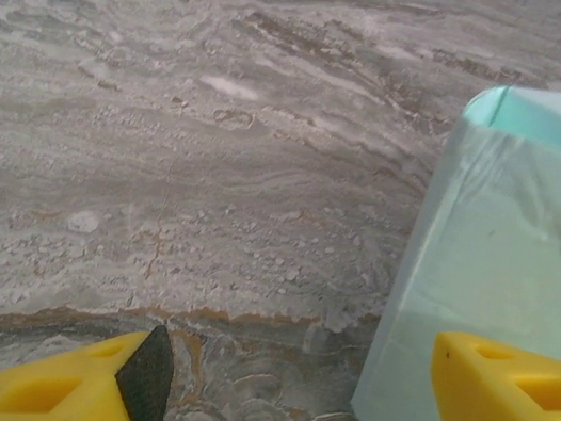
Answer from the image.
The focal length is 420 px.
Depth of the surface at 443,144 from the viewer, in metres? Estimated at 0.260 metres.
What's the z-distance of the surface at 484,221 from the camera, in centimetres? Roughly 8.9 centimetres from the viewpoint.
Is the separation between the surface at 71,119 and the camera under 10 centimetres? no
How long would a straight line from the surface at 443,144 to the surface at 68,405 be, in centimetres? Roughly 24.9 centimetres in a straight line.
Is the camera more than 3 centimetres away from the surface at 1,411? yes
